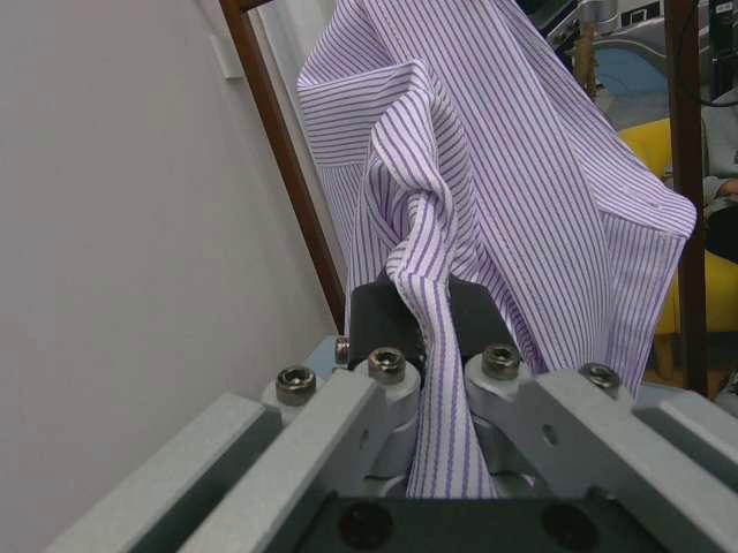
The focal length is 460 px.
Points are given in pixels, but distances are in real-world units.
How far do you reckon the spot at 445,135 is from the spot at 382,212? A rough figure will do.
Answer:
4 cm
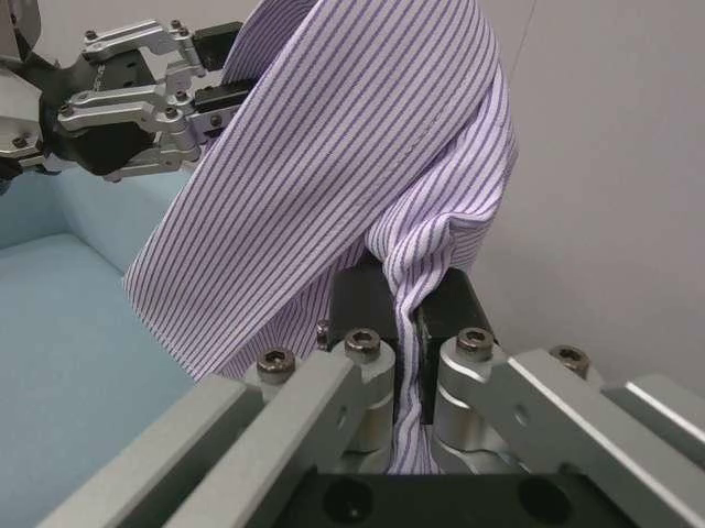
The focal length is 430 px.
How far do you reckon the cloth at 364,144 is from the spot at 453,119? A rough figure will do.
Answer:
3 cm
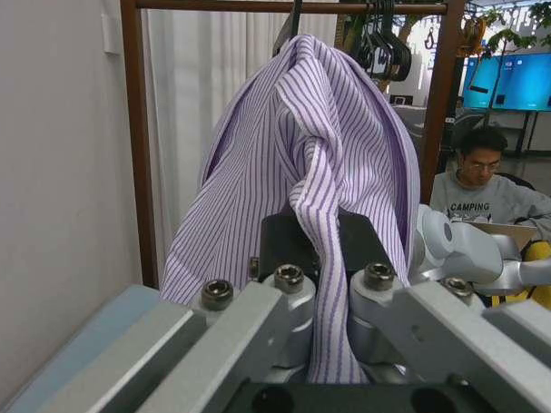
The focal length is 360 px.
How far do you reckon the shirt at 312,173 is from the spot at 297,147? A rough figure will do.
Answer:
3 cm
